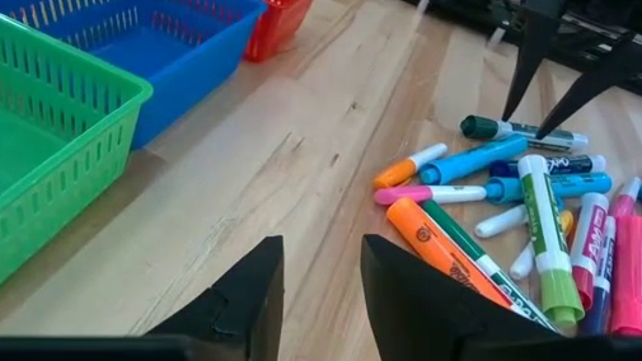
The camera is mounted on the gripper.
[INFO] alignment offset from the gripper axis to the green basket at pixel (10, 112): left 0.17 m, up 0.02 m
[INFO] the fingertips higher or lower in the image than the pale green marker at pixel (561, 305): higher
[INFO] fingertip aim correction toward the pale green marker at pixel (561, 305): right 0.13 m, down 0.07 m
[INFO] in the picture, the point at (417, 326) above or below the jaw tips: below
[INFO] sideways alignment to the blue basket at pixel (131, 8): left 0.14 m
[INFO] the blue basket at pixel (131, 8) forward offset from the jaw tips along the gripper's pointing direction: 0.25 m
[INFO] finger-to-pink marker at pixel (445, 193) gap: 0.18 m
